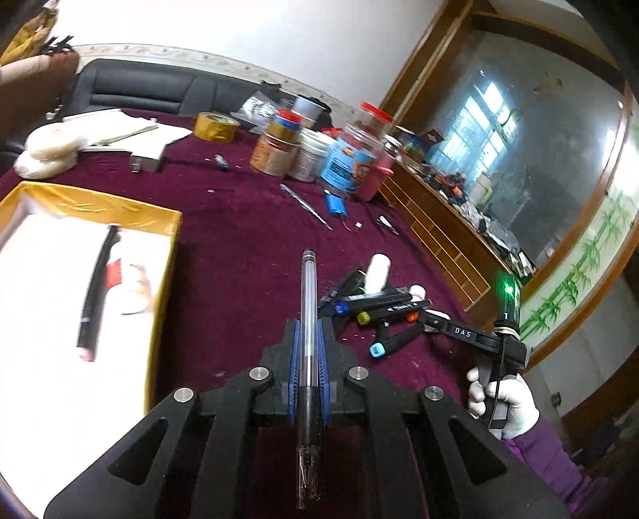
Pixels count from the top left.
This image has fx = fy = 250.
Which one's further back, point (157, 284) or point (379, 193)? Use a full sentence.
Seen from the camera, of point (157, 284) and point (379, 193) the further one is point (379, 193).
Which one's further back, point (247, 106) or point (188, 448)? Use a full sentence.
Seen from the camera, of point (247, 106) and point (188, 448) the further one is point (247, 106).
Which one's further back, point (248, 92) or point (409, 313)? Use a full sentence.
Seen from the camera, of point (248, 92) and point (409, 313) the further one is point (248, 92).
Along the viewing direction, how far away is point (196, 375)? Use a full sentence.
The camera is separated from point (196, 375) by 159 millimetres.
